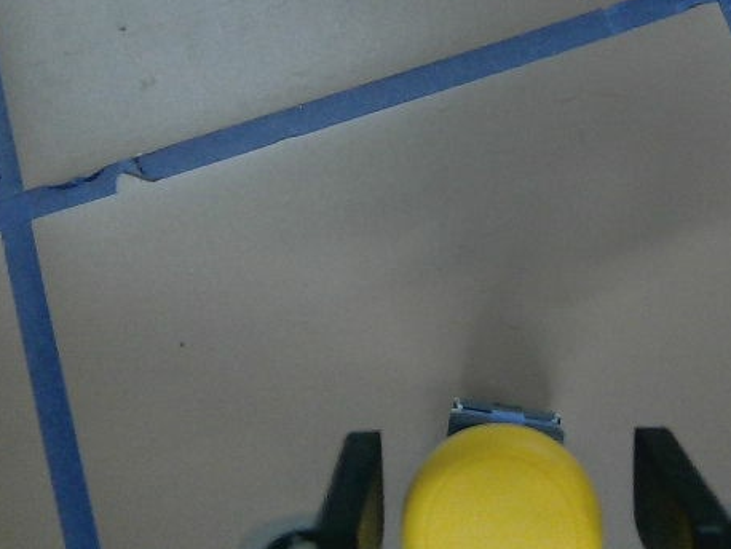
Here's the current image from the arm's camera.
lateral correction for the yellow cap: 0.002 meters left
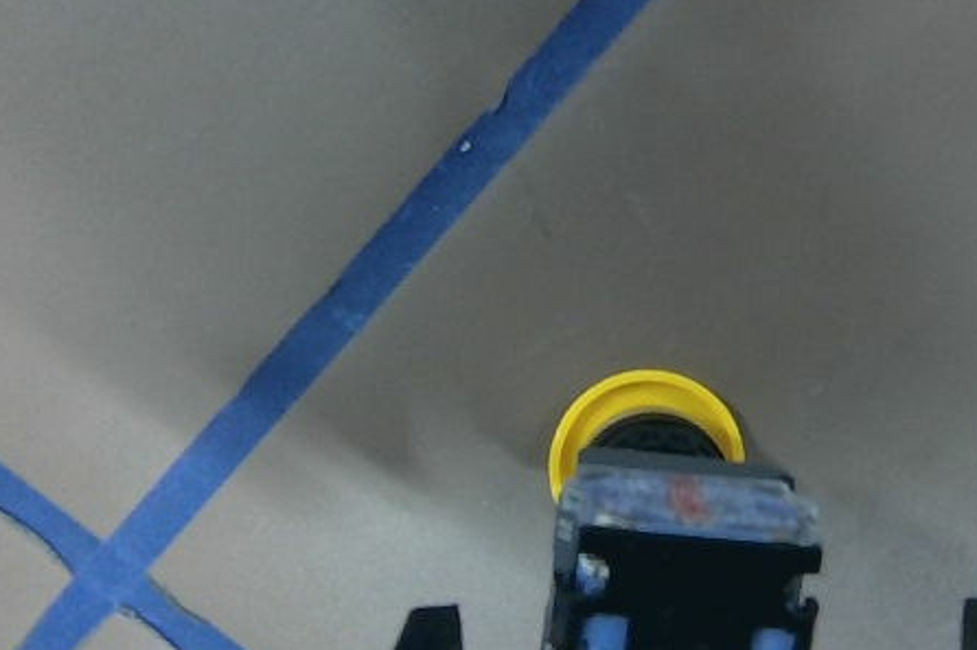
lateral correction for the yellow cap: 0.009 meters left
